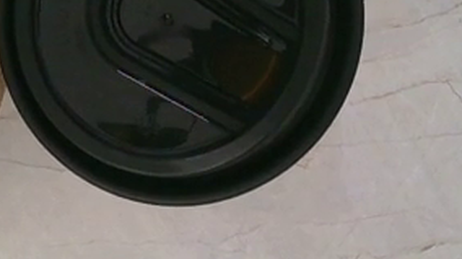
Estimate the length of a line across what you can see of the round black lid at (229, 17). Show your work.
Real size ≈ 8.6 cm
Opposite edges: (0, 17), (361, 17)
Size in the image = 361 - 0 = 361 px
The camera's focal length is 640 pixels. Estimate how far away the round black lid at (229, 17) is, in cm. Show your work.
Distance from the camera = focal length * real size / size in the image = 640 * 8.6 / 361 = 15.2 cm
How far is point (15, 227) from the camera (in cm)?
28.3
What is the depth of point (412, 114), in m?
0.254
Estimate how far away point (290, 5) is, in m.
0.140
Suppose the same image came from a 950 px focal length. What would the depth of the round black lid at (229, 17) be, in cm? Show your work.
Distance from the camera = focal length * real size / size in the image = 950 * 8.6 / 361 = 22.6 cm
